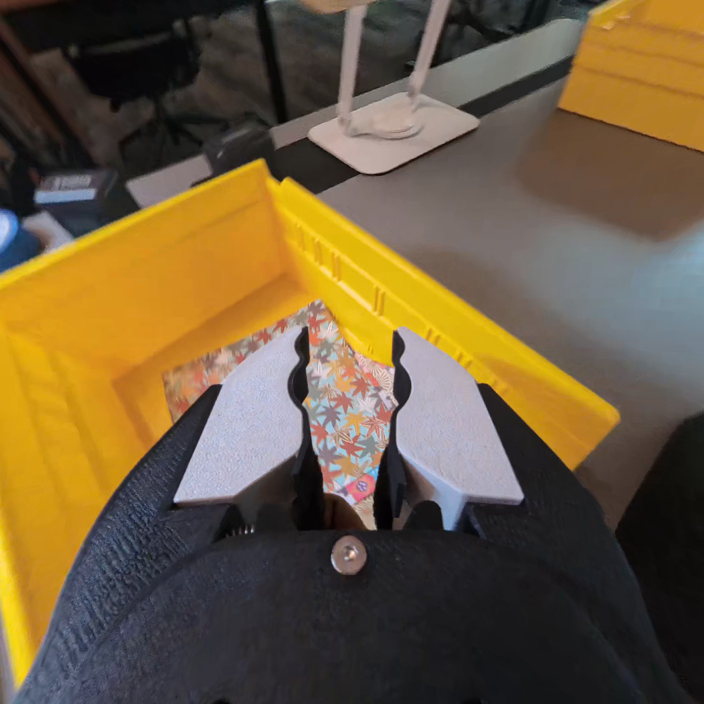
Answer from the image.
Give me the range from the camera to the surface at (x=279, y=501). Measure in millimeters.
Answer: 69 mm.
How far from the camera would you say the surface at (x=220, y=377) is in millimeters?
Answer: 249 mm.
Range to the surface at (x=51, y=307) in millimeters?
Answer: 197 mm.
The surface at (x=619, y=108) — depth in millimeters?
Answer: 420 mm.
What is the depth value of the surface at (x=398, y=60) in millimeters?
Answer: 2398 mm.
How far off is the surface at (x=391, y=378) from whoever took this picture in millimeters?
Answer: 234 mm.
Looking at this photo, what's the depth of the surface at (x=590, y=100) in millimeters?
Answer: 436 mm.
